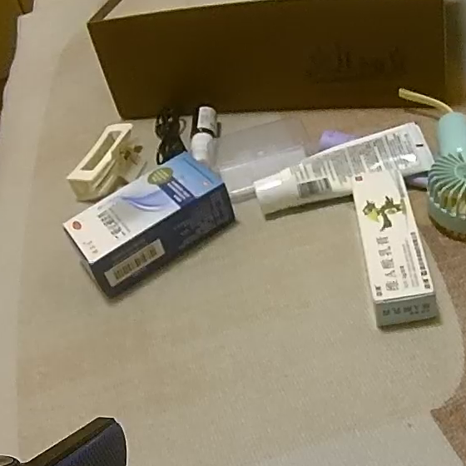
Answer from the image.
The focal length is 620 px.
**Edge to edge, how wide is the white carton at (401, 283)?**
1.5 in

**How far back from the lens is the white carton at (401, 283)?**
15.3 in

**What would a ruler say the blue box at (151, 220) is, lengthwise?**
4.7 in

